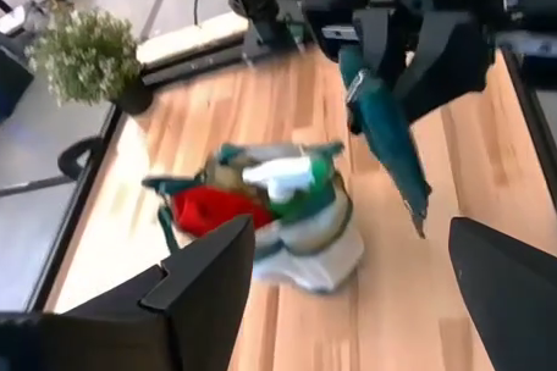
* **fingers to the white-and-green spray bottle near column 287, row 175 forward along the tool axis:** 25.3 cm.
* **lateral gap from the fingertips to the white-and-green spray bottle near column 287, row 175:** Left: 3.6 cm.
